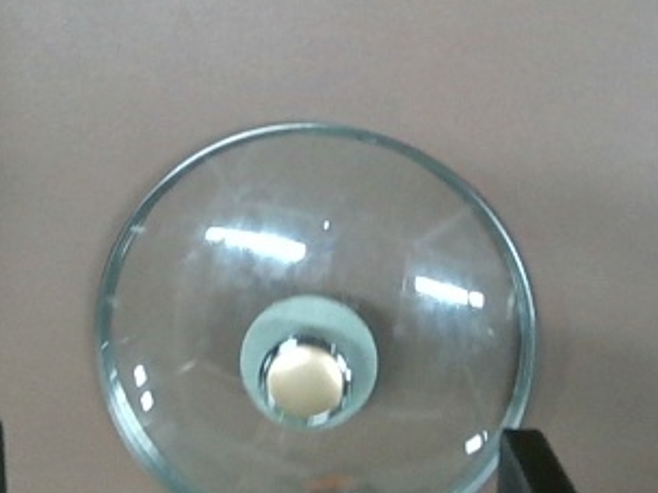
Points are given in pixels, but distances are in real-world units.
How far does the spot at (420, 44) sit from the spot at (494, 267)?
12.7 cm
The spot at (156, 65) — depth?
44.7 cm
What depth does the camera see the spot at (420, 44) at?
43.9 cm
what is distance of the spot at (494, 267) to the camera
46.2 cm
